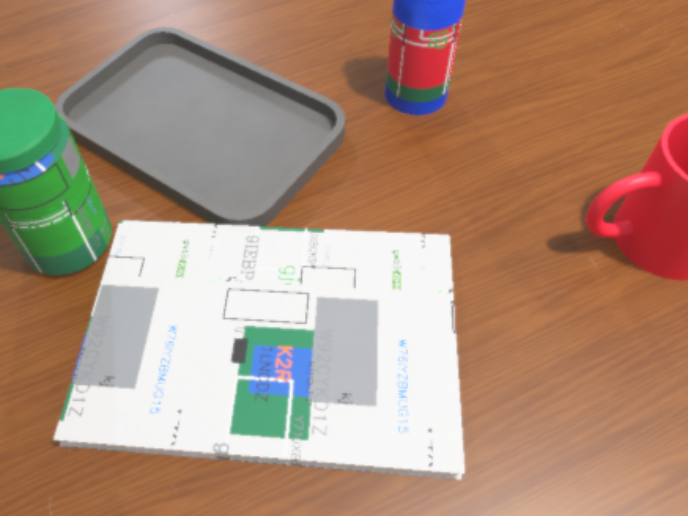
Is the jar at pixel x=33, y=180 or is the bottle at pixel x=425, y=24 the farther one from the camera?
Options: the jar | the bottle
the bottle

Is the tray at pixel x=203, y=126 or is the spot at pixel x=101, y=447 the farther one from the camera?
Options: the spot at pixel x=101, y=447 | the tray at pixel x=203, y=126
the tray at pixel x=203, y=126

Is the spot at pixel x=403, y=342 or is the spot at pixel x=162, y=126 the farther one from the camera?
Options: the spot at pixel x=403, y=342 | the spot at pixel x=162, y=126
the spot at pixel x=162, y=126

Is the spot at pixel x=284, y=197 or is the spot at pixel x=109, y=356 the farther one from the camera?
Options: the spot at pixel x=109, y=356 | the spot at pixel x=284, y=197
the spot at pixel x=284, y=197

How far is the jar at pixel x=33, y=180 away from the bottle at pixel x=425, y=24?
Options: 296 mm | 149 mm | 587 mm | 1166 mm
296 mm

Find the distance between the spot at pixel x=403, y=342 and the tray at pixel x=203, y=126.
Options: 426 mm | 153 mm | 255 mm | 711 mm
255 mm

Need depth of the spot at pixel x=110, y=232 from the camera.
Options: 744 mm | 480 mm | 310 mm
480 mm

